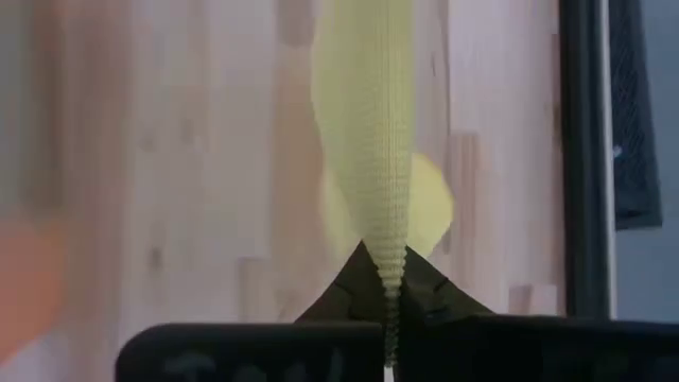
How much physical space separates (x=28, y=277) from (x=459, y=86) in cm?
31.8

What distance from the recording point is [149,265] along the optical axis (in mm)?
222

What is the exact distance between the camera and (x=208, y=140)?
0.758ft

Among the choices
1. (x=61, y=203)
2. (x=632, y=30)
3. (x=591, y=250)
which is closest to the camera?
(x=61, y=203)

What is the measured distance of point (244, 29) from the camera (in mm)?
238

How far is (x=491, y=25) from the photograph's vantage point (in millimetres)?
268

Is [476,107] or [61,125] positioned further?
[476,107]

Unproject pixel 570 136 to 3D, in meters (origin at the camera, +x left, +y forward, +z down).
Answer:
(-0.179, 0.267, -0.044)

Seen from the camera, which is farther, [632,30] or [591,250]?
[632,30]

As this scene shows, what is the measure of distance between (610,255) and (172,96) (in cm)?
34.0

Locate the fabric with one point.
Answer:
[366, 118]

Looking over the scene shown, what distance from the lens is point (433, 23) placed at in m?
0.260

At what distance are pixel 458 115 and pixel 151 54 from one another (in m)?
0.221

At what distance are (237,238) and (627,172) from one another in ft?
2.223

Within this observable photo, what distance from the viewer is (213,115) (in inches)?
9.15

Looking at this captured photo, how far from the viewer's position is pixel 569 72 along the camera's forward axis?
26.9cm

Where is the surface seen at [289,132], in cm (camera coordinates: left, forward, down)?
(3.6, 24.0, -4.2)

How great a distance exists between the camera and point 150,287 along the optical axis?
0.221m
